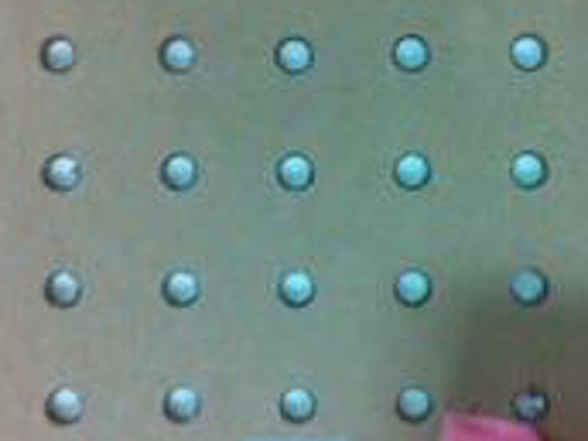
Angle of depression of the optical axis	83°
